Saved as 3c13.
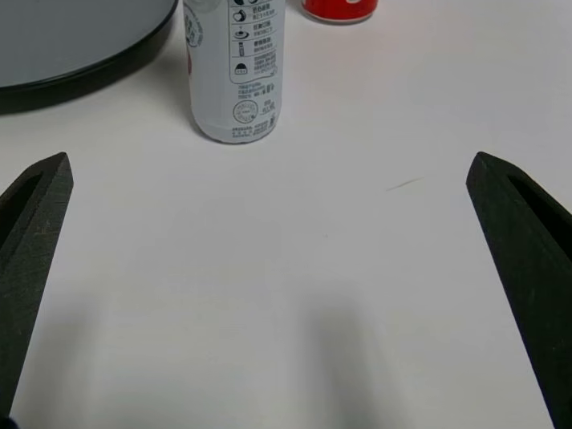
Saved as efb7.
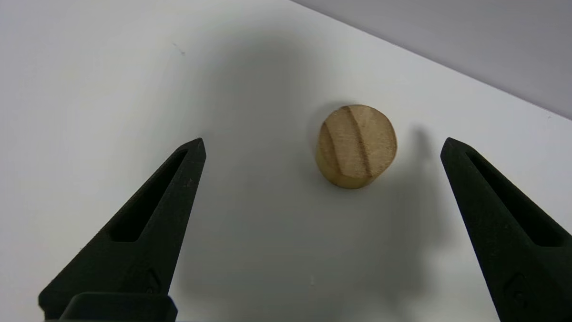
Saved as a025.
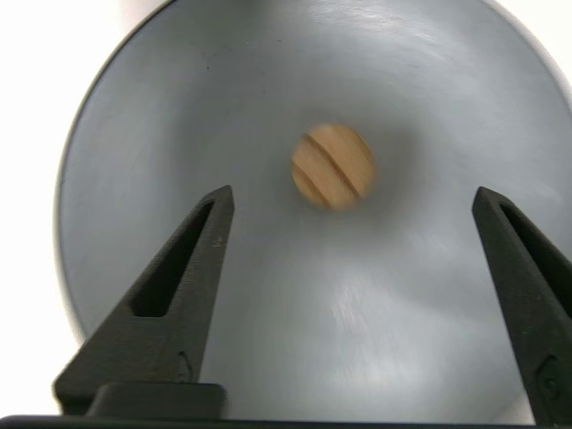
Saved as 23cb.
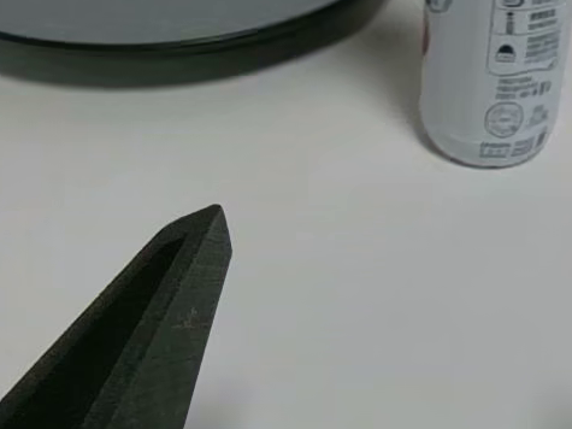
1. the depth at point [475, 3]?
Somewhere near 9.5 inches.
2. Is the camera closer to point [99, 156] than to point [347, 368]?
no
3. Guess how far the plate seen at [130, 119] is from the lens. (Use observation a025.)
Close to 7.3 inches.
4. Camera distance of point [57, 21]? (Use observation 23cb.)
14.4 inches.
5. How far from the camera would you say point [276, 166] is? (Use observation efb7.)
Maybe 6.6 inches.
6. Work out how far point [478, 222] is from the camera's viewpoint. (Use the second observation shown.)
Close to 3.8 inches.
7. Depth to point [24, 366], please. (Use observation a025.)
Roughly 8.2 inches from the viewpoint.
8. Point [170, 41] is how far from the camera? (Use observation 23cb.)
Close to 12.6 inches.
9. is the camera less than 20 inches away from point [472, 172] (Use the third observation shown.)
yes
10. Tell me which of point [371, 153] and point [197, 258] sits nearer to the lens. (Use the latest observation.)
Should be point [197, 258].
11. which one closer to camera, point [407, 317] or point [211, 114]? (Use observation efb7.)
Point [407, 317] is nearer.
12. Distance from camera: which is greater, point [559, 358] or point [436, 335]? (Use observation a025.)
It's point [436, 335].
